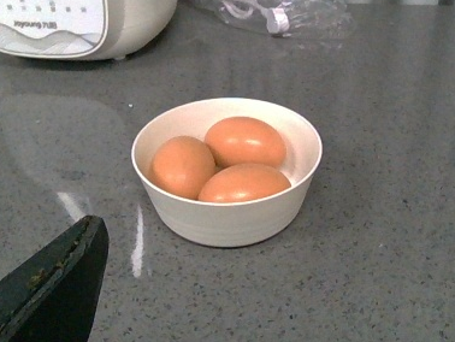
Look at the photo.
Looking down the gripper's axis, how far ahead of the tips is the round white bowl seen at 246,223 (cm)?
~13.0 cm.
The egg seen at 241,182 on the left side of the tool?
Yes.
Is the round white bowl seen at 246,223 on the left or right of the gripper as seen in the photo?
Left.
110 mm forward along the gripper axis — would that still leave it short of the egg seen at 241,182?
Yes.
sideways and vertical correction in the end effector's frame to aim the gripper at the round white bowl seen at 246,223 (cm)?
Left 1.3 cm, down 11.6 cm.
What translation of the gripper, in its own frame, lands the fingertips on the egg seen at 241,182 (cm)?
Left 1.6 cm, down 9.9 cm, forward 14.6 cm.
